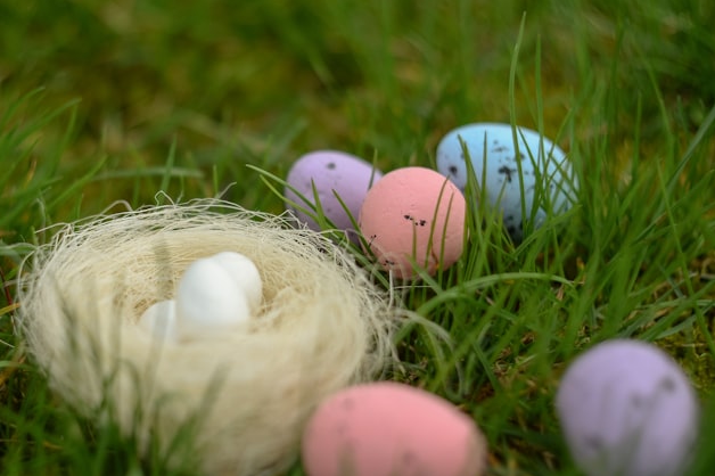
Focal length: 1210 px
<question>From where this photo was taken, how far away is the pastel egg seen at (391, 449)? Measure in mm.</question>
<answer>262</answer>
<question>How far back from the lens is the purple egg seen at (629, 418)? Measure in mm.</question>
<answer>259</answer>
